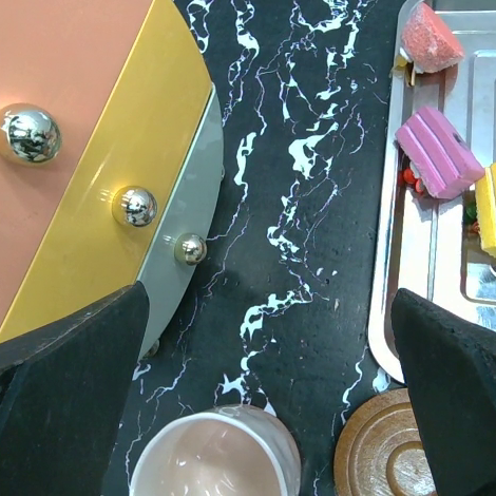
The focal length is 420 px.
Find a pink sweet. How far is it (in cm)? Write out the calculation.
Position in the image: (438, 152)
Edge pixels: (411, 117), (462, 190)
Apparent size = sqrt((462 - 411)^2 + (190 - 117)^2) = 89 px
Real size: about 6.8 cm
Depth = focal length * real size / apparent size = 420 * 6.8 / 89 = 32.1 cm
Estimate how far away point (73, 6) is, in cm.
16.9
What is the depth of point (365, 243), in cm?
32.8
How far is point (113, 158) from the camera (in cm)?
20.3
